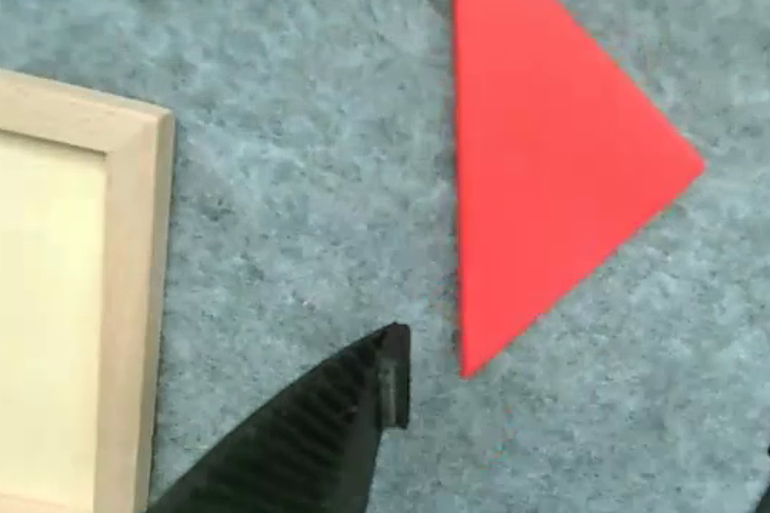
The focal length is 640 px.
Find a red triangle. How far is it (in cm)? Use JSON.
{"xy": [570, 160], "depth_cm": 12.8}
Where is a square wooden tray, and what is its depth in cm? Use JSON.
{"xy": [75, 160], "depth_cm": 13.1}
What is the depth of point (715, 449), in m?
0.158
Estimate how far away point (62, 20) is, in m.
0.125
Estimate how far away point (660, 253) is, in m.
0.140
